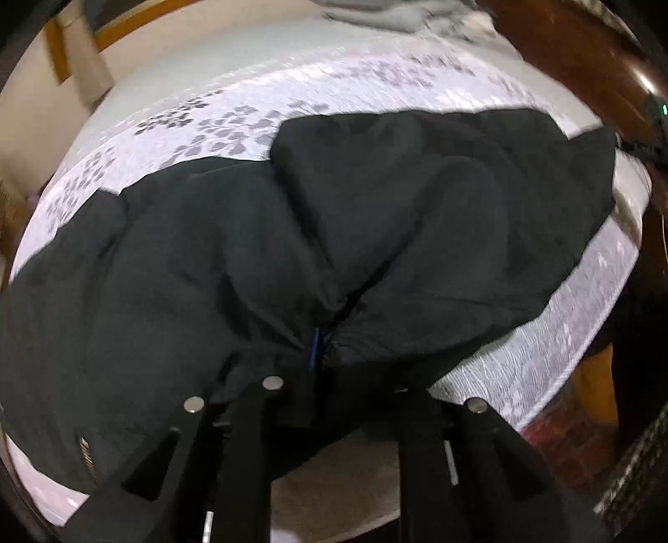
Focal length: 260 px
**Question:** If I drew a straight line from the spot at (192,211) to the spot at (495,364), how long would it be?
(A) 34.1 cm
(B) 18.8 cm
**Answer:** (B)

**Question:** Guess how far the spot at (321,264) is from the lens.
(A) 11.2 cm
(B) 19.6 cm
(C) 34.4 cm
**Answer:** (A)

**Question:** What is the Euclidean distance between the spot at (321,264) and the spot at (179,245)?
(A) 5.1 cm
(B) 7.9 cm
(C) 12.2 cm
(D) 19.0 cm
**Answer:** (B)

**Question:** The spot at (192,211) or the spot at (344,104), farther from camera?
(A) the spot at (344,104)
(B) the spot at (192,211)
**Answer:** (A)

